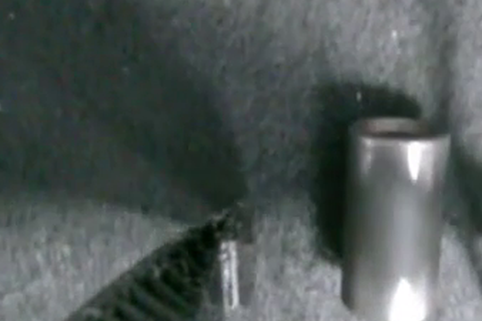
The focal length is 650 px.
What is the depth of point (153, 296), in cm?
10.1
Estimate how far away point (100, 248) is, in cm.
14.0
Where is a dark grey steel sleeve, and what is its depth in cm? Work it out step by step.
Location: (398, 159)
Edges: (346, 218), (443, 226)
Apparent span = sqrt((443 - 346)^2 + (226 - 218)^2) = 97 px
Actual span: about 1.9 cm
Depth = focal length * actual span / apparent span = 650 * 1.9 / 97 = 12.7 cm
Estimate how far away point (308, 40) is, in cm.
12.8
